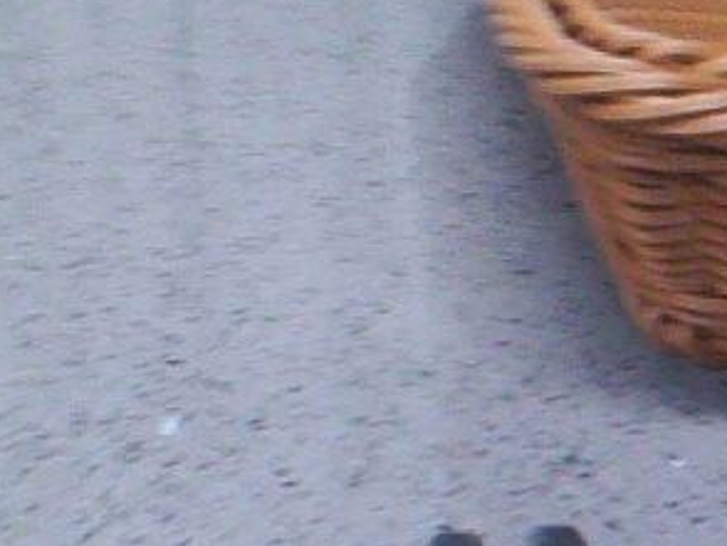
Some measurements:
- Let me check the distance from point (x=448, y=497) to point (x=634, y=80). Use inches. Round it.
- The distance is about 3 inches.
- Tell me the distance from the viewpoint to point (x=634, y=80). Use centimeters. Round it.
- 17 centimeters, roughly.
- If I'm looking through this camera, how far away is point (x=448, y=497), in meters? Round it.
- Estimated at 0.20 meters.
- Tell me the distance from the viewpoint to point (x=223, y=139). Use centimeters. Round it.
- 31 centimeters.
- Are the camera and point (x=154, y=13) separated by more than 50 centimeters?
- no
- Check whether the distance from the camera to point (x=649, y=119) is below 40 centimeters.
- yes
